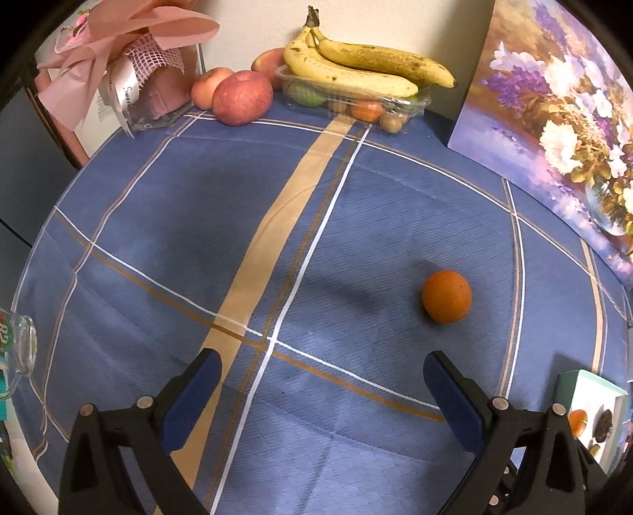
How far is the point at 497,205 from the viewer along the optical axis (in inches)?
8.36

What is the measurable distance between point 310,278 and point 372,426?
112 millimetres

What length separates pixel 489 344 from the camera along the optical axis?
15.9 cm

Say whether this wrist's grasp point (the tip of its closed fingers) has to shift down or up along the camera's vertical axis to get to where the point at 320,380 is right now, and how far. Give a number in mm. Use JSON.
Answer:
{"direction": "down", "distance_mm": 31}

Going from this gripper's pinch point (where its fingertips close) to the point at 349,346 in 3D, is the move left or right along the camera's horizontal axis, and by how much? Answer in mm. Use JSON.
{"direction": "right", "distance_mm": 20}

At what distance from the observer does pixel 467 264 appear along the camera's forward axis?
18.2 cm

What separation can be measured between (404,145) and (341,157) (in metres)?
0.084

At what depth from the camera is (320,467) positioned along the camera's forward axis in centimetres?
12.5

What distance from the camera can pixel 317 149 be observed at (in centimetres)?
22.3

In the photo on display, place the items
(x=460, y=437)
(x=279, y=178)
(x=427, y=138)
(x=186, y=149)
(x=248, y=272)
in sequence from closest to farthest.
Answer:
(x=460, y=437), (x=248, y=272), (x=279, y=178), (x=186, y=149), (x=427, y=138)

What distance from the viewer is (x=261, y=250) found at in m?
0.178

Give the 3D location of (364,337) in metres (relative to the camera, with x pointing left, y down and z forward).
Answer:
(-0.030, 0.040, 0.159)

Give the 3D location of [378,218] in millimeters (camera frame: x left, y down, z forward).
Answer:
(-49, -49, 193)

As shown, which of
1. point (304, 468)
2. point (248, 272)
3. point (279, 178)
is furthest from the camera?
point (279, 178)

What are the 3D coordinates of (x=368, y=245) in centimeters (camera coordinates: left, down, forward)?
(-3.8, -2.5, 18.3)

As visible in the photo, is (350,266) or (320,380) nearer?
(320,380)

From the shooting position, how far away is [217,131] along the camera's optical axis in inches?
9.39

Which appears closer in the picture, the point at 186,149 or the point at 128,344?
the point at 128,344

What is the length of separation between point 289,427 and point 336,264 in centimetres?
11.9

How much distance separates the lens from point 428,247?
186mm

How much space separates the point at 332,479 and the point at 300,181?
23.7 cm

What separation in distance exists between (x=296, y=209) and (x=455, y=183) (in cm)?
17.3

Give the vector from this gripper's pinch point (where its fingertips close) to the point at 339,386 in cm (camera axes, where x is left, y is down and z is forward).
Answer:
(-1.3, 3.5, 1.6)

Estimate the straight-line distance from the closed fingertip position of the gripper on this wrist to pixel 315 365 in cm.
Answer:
3.0

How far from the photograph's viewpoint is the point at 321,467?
125 mm

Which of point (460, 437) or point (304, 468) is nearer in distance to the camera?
point (460, 437)

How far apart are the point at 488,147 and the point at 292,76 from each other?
25.4 centimetres
